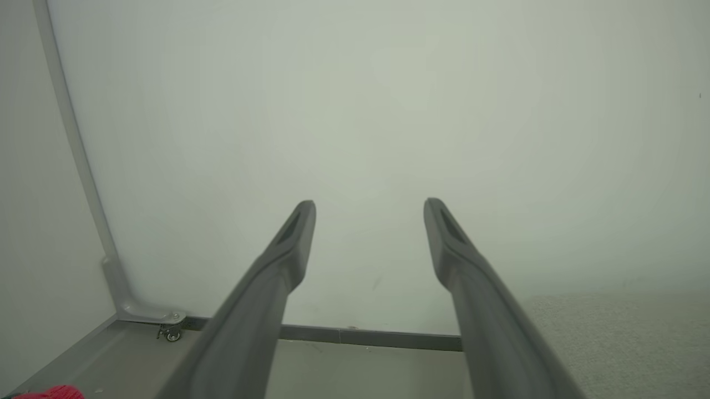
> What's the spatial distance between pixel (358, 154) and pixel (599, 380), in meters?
They're about 0.520 meters apart.
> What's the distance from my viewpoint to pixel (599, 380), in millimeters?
Around 258 millimeters.
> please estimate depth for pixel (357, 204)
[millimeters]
The camera is 653 millimeters from pixel (357, 204).
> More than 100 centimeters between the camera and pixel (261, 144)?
No.
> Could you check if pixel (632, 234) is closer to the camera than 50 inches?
Yes.
